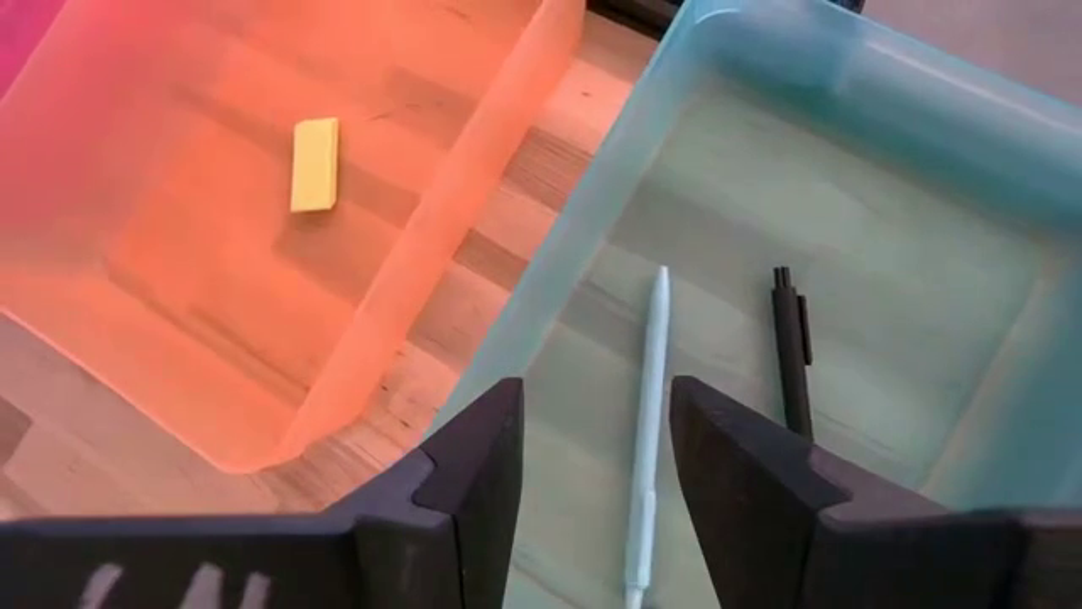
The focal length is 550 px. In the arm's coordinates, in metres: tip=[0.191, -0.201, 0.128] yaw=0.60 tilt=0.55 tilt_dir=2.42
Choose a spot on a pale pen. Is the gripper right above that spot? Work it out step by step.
Pale pen: at (648, 422)
Where the gripper would land: (622, 401)
Error right in the picture ≈ 0.011 m
Error up in the picture ≈ -0.009 m
Picture right, in the arm's axes = (cos(yaw), sin(yaw)) = (cos(0.60), sin(0.60)) = (0.825, 0.565)
Picture up, in the arm's axes = (-sin(yaw), cos(yaw)) = (-0.565, 0.825)
Move = error right × picture right + error up × picture up = 0.011 × (0.825, 0.565) + (-0.009) × (-0.565, 0.825) = (0.014, -0.001) m
Goal = tip + move = (0.191, -0.201) + (0.014, -0.001) = (0.205, -0.202) m
Distance to move = √(0.014² + (-0.001)²) = 0.014 m
Lined up (within 0.02 m)? 0.014 < 0.02, so yes
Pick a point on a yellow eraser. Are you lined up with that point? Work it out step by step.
Yellow eraser: at (316, 164)
Where the gripper would land: (622, 401)
Error right in the picture ≈ -0.147 m
Error up in the picture ≈ 0.114 m
Picture right, in the arm's axes = (cos(yaw), sin(yaw)) = (cos(0.60), sin(0.60)) = (0.825, 0.565)
Picture up, in the arm's axes = (-sin(yaw), cos(yaw)) = (-0.565, 0.825)
Move = error right × picture right + error up × picture up = -0.147 × (0.825, 0.565) + 0.114 × (-0.565, 0.825) = (-0.186, 0.011) m
Goal = tip + move = (0.191, -0.201) + (-0.186, 0.011) = (0.005, -0.190) m
Distance to move = √((-0.186)² + 0.011²) = 0.186 m
Lined up (within 0.02 m)? 0.186 ≥ 0.02, so no
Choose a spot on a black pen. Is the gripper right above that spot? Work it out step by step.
Black pen: at (788, 345)
Where the gripper would land: (622, 401)
Error right in the picture ≈ 0.070 m
Error up in the picture ≈ 0.023 m
Picture right, in the arm's axes = (cos(yaw), sin(yaw)) = (cos(0.60), sin(0.60)) = (0.825, 0.565)
Picture up, in the arm's axes = (-sin(yaw), cos(yaw)) = (-0.565, 0.825)
Move = error right × picture right + error up × picture up = 0.070 × (0.825, 0.565) + 0.023 × (-0.565, 0.825) = (0.045, 0.059) m
Goal = tip + move = (0.191, -0.201) + (0.045, 0.059) = (0.236, -0.142) m
Distance to move = √(0.045² + 0.059²) = 0.074 m
Lined up (within 0.02 m)? 0.074 ≥ 0.02, so no
